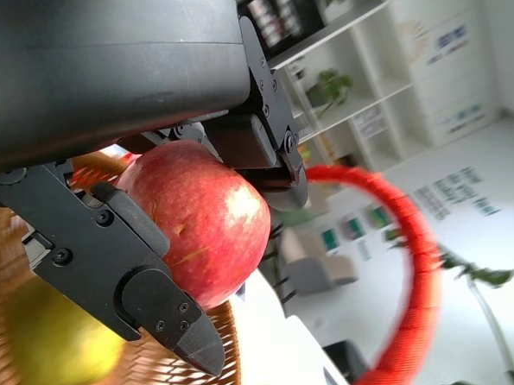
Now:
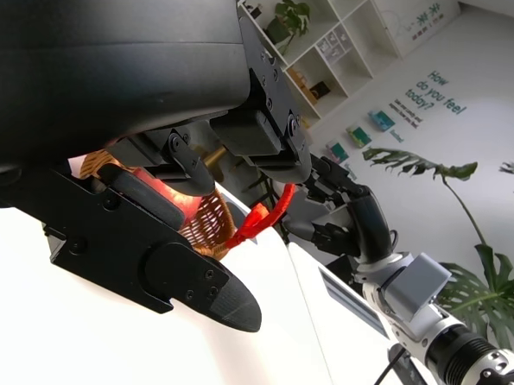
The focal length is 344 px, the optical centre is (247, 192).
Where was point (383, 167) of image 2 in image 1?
[402, 253]
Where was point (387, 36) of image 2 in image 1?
[425, 124]
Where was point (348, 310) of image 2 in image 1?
out of view
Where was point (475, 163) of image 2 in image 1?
[513, 271]
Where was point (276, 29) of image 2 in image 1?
[316, 94]
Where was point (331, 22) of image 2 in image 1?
[371, 99]
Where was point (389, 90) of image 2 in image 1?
[418, 176]
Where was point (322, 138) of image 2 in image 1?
[341, 209]
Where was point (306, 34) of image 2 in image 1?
[344, 105]
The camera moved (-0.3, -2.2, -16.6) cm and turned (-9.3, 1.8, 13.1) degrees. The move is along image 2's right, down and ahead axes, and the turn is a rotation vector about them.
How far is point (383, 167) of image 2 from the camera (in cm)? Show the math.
Same point in image 1: (402, 253)
Lens distortion: small
Without the rotation = (402, 253) rotated by (9.3, -1.8, -13.1) degrees = (391, 162)
Parallax in x = 391 − 383 = 8 px, too small to triangulate
Estimated depth ≈ 314.6 cm
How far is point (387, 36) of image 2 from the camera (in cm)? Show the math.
Same point in image 1: (425, 124)
Lens distortion: small
Without the rotation = (425, 124) rotated by (9.3, -1.8, -13.1) degrees = (394, 26)
Parallax in y = 26 − 36 = -10 px
Pixels from centre = 26 − 192 = -166 px
Depth = (focal length × move down − pixels from centre × move ahead) ÷ parallax = (344 × (-2.2) − (-166) × (-16.6)) ÷ (-10) = (-756.8 − 2755.6) ÷ (-10) = -3512.4 ÷ (-10) = 351.2 cm
